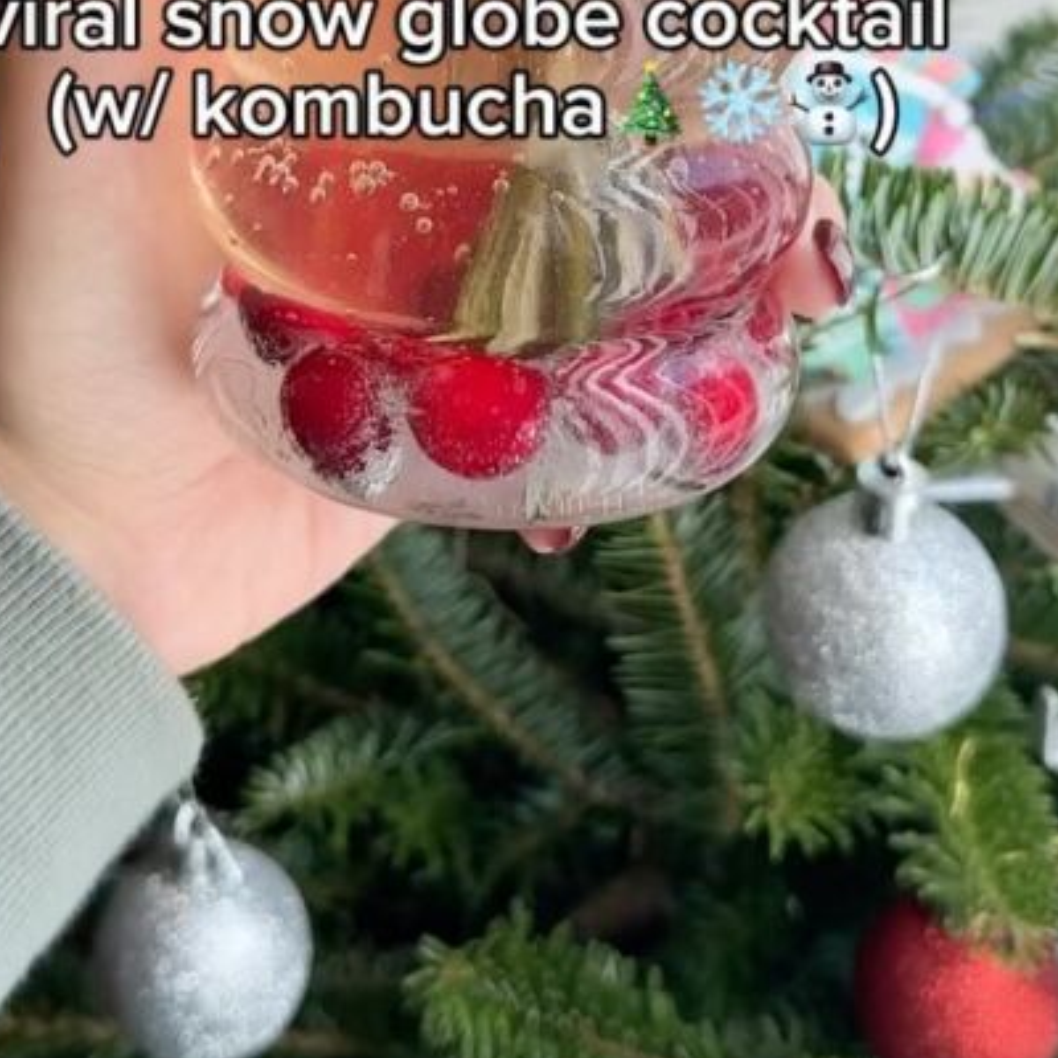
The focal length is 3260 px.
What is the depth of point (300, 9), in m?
0.50
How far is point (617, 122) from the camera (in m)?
0.49
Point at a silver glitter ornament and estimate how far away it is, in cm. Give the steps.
Pixel: (884, 607)
Endpoints: (879, 461), (892, 741)
Apparent span = sqrt((892 - 879)^2 + (741 - 461)^2) = 280 px
Physical span ≈ 5.0 cm
Distance = focal length * physical span / apparent span = 3260 * 5.0 / 280 = 58.2 cm
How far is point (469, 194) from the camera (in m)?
0.49
